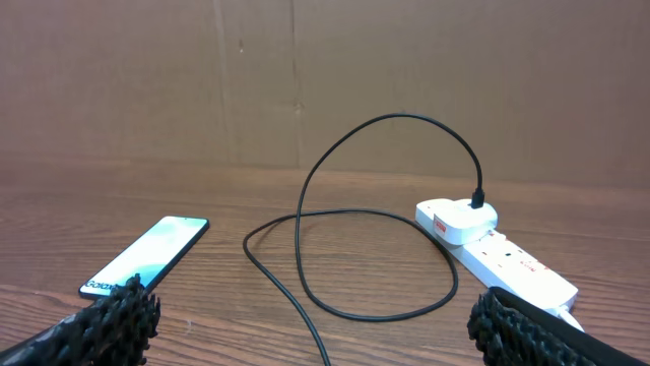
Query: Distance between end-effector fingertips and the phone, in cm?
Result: Approx. 37.6 cm.
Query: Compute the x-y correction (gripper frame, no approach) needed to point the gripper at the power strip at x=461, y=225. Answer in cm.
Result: 15.4 cm to the right, then 12.6 cm down.
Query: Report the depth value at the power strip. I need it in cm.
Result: Approx. 36.9 cm.
